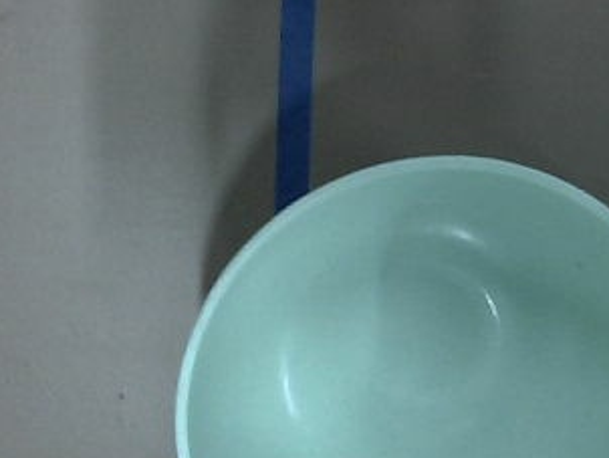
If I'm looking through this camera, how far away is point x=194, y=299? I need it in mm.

It's roughly 288 mm from the lens.

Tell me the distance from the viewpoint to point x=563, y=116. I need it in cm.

27.7 cm or so.

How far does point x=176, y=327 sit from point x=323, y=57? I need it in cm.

Approximately 9.3 cm.

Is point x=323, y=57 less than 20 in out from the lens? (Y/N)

Y

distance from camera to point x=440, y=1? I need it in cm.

26.8 cm, roughly.

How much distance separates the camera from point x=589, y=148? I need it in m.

The camera is 0.280 m from point x=589, y=148.

